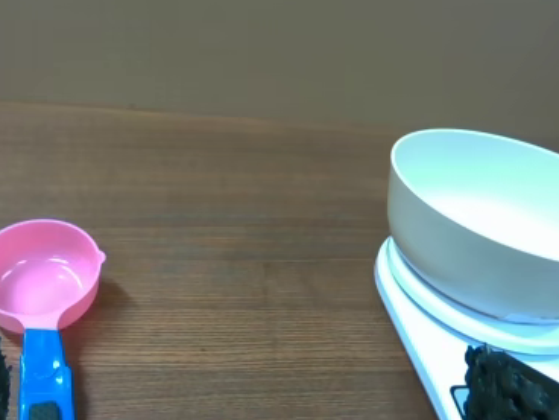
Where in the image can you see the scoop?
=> (38,288)
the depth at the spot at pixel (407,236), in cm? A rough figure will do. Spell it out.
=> Thirty-two centimetres.
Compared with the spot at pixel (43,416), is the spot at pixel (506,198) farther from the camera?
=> Yes.
